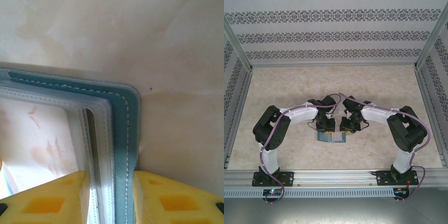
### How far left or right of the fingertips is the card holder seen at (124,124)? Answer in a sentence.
For the fingers to line up with the card holder seen at (124,124), the hand should shift 5 millimetres right.

